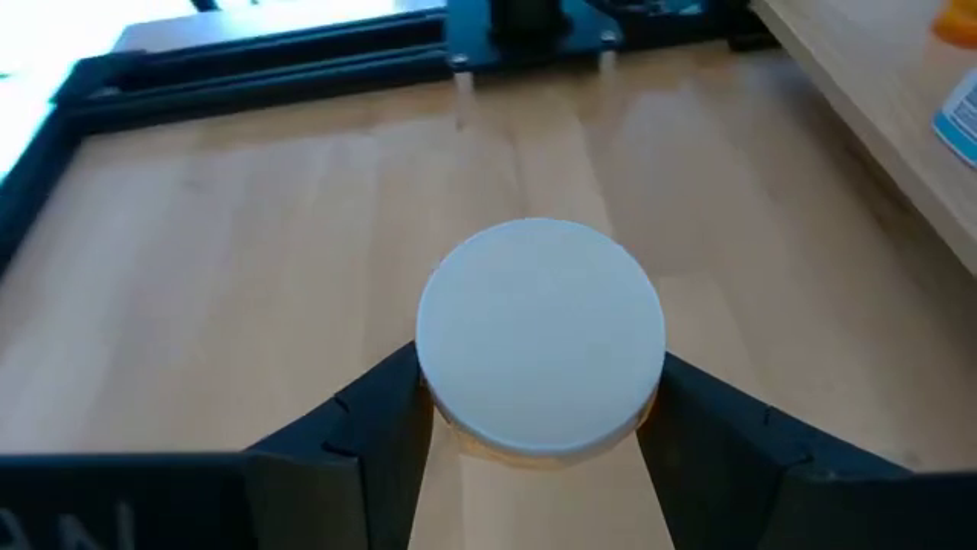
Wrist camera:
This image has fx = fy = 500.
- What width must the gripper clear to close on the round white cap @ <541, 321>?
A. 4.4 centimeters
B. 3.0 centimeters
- A
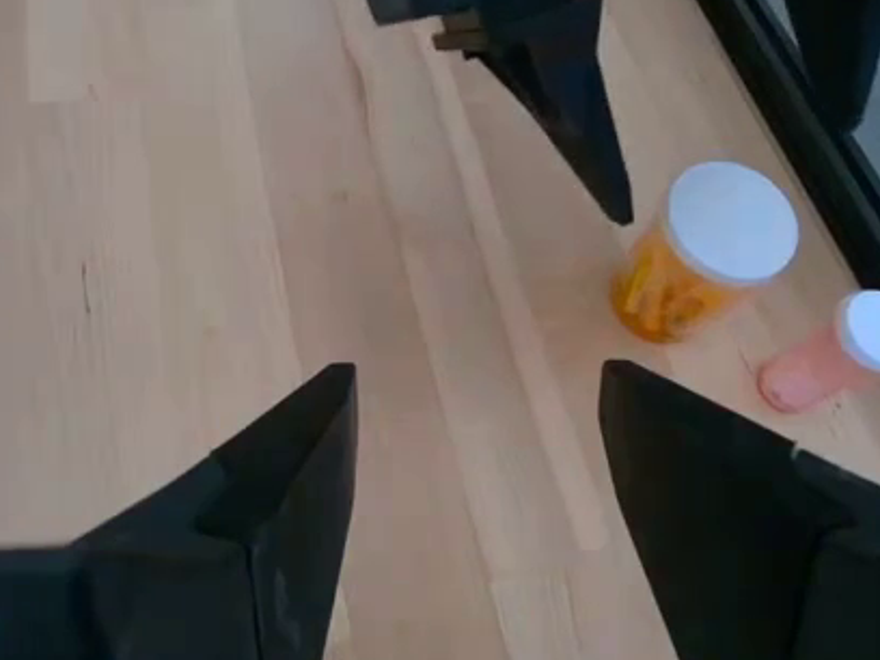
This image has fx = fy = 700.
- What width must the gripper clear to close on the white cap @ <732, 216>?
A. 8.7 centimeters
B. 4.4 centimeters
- B
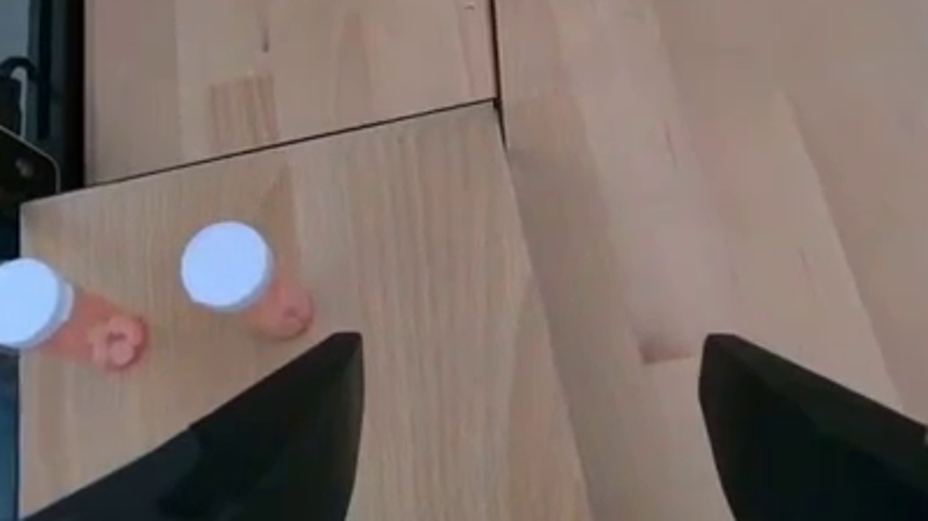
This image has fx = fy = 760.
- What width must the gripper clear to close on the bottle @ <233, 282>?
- 2.2 centimeters
